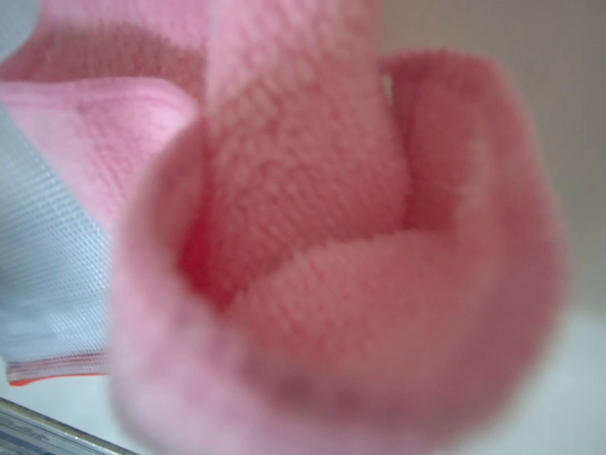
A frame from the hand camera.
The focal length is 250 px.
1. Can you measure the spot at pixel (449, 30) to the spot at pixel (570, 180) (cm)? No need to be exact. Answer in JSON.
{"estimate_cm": 5}
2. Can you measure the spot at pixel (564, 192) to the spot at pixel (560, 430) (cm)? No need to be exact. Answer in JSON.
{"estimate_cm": 10}
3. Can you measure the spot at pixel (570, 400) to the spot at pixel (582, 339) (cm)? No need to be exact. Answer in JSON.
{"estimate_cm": 3}
